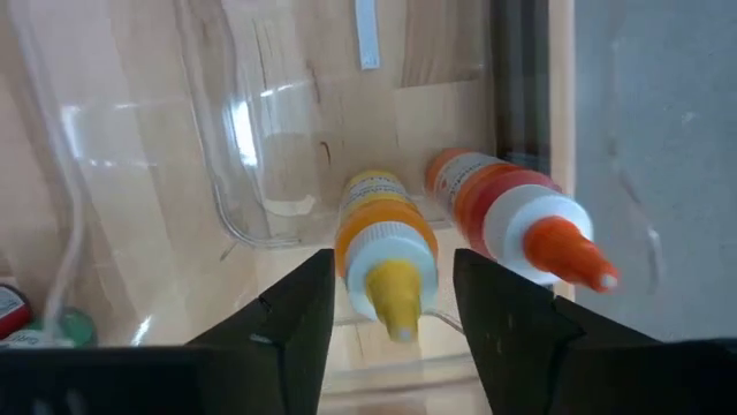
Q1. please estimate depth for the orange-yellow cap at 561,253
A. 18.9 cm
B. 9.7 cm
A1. B

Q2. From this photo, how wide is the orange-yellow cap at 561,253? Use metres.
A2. 0.012 m.

